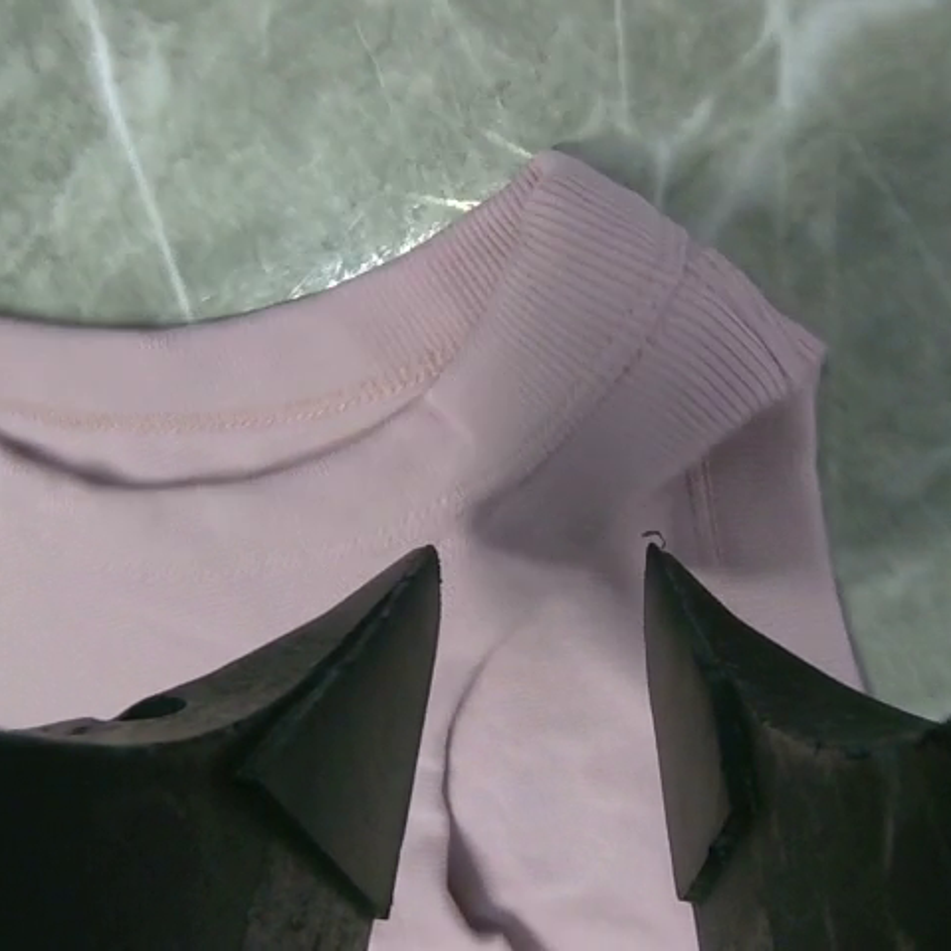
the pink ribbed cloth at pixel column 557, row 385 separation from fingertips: 1.4 inches
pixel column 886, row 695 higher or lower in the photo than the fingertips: lower
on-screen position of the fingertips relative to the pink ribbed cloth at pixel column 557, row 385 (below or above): below
